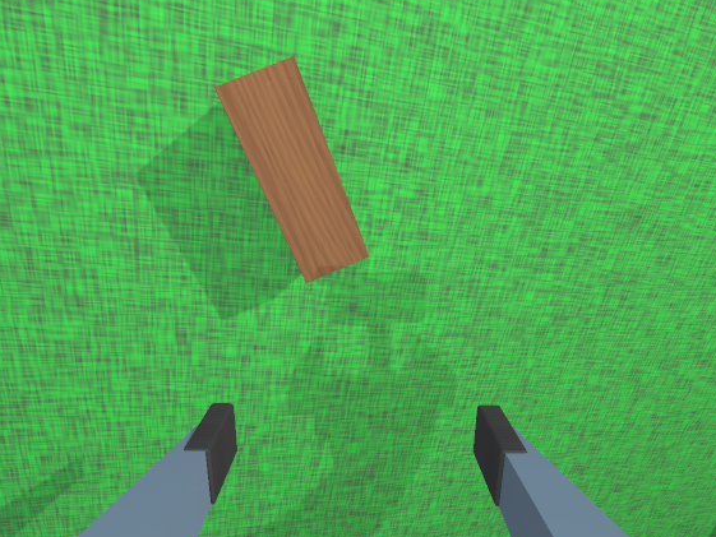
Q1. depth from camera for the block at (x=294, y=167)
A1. I'd estimate 22.7 centimetres.

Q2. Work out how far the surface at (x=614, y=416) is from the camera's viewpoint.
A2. 48.4 centimetres, roughly.

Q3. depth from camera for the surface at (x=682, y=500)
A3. Roughly 59.0 centimetres from the viewpoint.

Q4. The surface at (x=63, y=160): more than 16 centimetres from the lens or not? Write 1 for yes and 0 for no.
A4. 1

